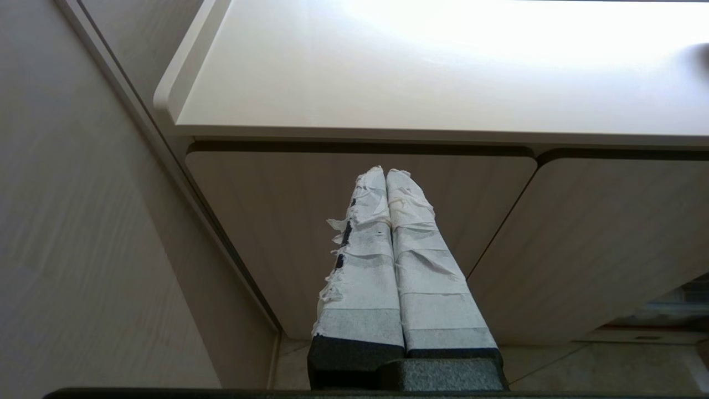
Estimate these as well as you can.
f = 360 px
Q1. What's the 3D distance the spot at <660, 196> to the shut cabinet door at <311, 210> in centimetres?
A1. 45.1

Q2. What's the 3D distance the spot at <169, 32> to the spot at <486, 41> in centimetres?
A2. 40.8

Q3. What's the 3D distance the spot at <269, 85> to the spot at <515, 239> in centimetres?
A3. 41.6

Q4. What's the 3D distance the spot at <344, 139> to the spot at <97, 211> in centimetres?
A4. 26.2

